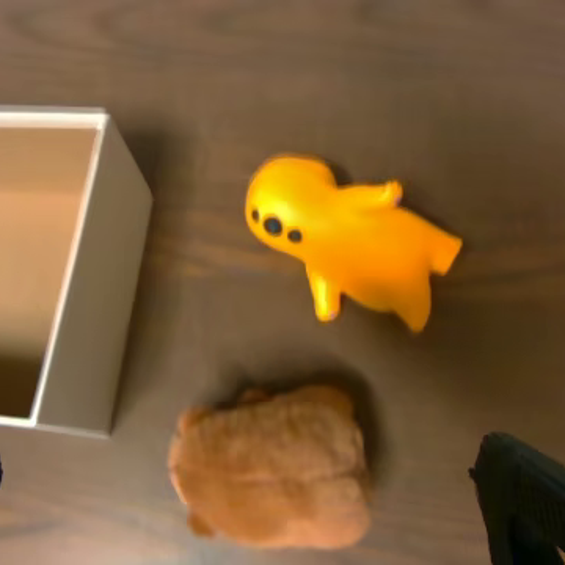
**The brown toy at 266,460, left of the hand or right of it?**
Right.

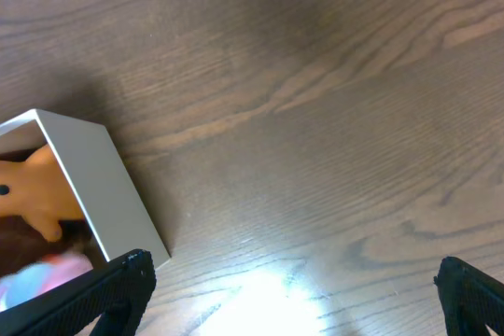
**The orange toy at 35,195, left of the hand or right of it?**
Left.

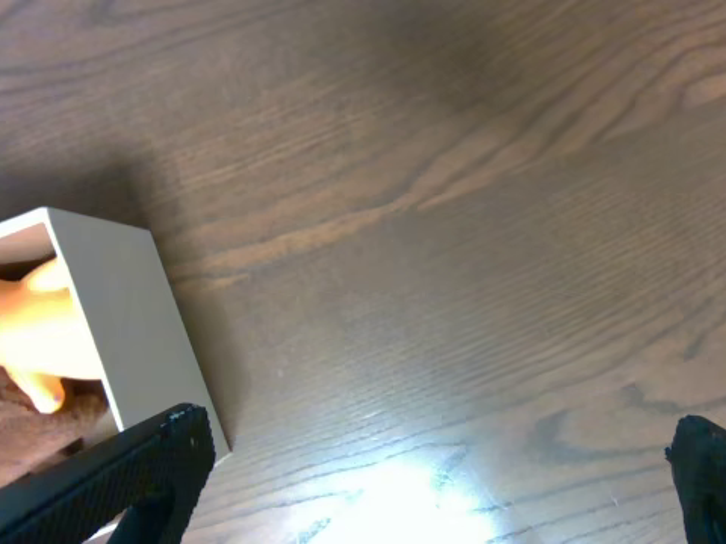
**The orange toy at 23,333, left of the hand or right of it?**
Left.

